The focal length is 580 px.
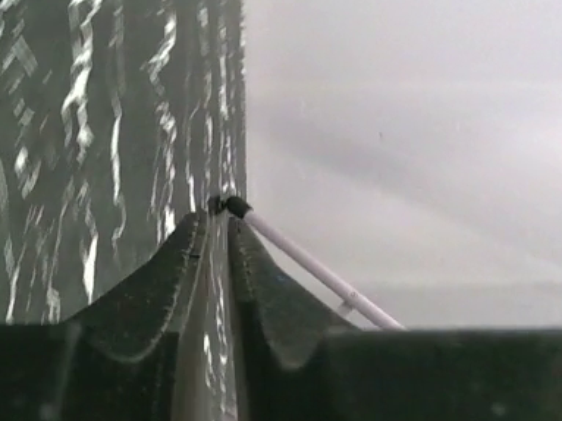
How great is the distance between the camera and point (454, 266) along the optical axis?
2.218 feet

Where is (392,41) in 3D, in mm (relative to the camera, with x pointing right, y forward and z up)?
(124, 640, 188)

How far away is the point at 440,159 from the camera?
65.5 cm

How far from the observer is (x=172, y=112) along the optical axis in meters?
0.416

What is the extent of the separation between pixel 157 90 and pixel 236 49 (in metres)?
0.249

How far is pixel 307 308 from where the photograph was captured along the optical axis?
0.090 meters

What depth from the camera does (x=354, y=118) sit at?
66.4 centimetres

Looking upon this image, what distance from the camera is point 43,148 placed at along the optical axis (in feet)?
0.815

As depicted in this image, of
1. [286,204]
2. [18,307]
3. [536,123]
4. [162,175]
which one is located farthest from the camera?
[286,204]

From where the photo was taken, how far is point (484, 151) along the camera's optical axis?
2.115 ft

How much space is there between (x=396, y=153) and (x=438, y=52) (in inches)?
4.70

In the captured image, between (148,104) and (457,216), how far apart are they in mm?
415

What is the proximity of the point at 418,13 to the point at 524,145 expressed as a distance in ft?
0.596

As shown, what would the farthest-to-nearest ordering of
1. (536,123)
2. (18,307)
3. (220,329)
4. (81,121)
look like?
(536,123) → (220,329) → (81,121) → (18,307)

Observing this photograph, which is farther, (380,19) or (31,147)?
(380,19)

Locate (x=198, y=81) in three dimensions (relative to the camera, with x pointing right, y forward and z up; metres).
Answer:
(-0.070, 0.477, 0.110)

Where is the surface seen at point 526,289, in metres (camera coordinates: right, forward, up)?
(0.267, 0.665, -0.085)

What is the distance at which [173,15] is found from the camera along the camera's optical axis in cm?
41.2

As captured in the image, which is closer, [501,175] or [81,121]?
[81,121]

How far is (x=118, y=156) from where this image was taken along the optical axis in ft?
1.076

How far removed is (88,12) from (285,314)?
25.0 centimetres

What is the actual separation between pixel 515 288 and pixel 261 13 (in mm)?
420
